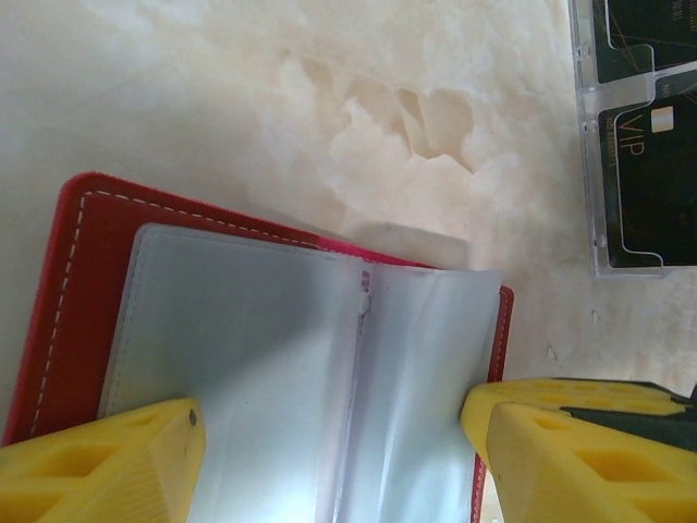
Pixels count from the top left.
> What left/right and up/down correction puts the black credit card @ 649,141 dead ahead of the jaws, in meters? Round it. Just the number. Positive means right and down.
[+0.15, -0.03]
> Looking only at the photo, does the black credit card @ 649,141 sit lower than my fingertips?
no
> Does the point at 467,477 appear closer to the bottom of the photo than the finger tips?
yes
